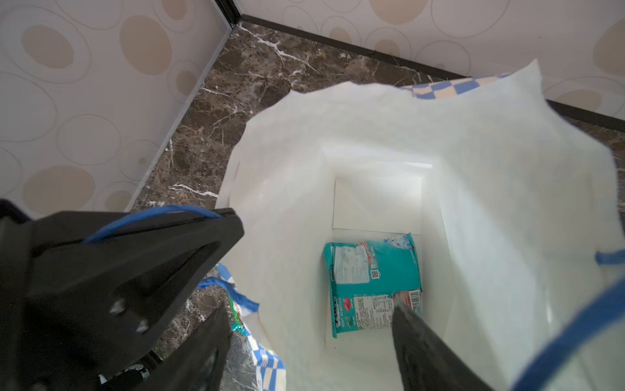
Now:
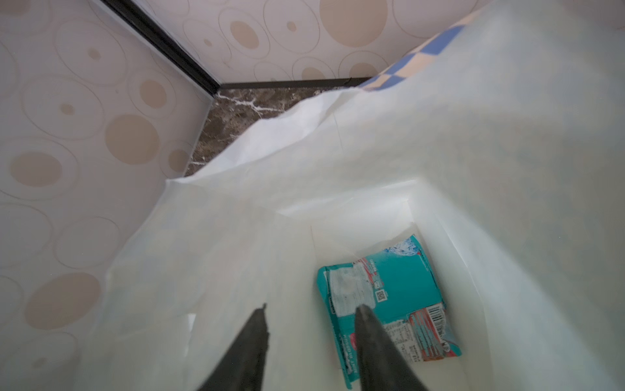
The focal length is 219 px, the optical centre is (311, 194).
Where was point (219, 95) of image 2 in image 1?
[240, 26]
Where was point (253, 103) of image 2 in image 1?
[277, 45]
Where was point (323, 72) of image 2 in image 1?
[351, 36]
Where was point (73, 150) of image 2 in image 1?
[87, 38]
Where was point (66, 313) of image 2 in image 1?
[61, 203]
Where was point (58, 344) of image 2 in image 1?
hidden
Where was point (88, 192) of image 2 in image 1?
[96, 88]
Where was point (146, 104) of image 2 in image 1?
[165, 11]
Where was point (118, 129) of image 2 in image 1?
[134, 30]
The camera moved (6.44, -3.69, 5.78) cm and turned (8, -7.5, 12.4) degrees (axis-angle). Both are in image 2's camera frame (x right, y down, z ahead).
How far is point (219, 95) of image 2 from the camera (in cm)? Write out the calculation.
Match in image 1: (240, 26)
Lens distortion: small, but non-square pixels can throw off triangulation
Depth ≈ 57.3 cm
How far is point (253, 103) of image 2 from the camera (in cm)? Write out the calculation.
Match in image 1: (277, 45)
Lens distortion: small, but non-square pixels can throw off triangulation
Depth ≈ 51.3 cm
